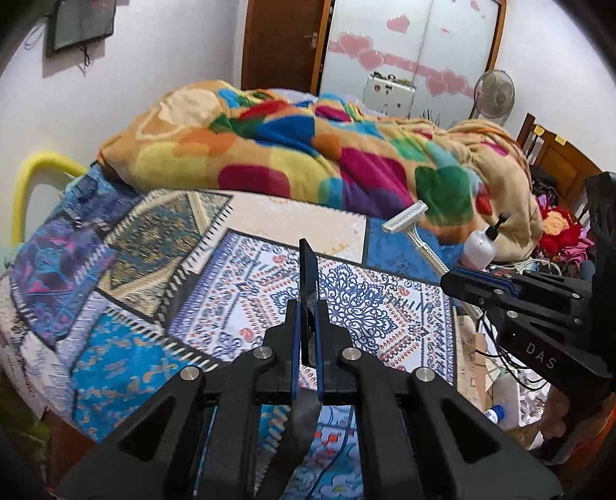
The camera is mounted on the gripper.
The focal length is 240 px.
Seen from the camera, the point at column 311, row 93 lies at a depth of 1.71 m.
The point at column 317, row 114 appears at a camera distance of 0.75 m.
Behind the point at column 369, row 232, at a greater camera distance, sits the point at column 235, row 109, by 0.24 m.
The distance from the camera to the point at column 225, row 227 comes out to 0.32 m.
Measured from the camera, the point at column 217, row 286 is 0.26 m away.
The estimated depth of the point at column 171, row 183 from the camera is 0.40 m.
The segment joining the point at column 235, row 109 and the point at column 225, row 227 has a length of 0.47 m.
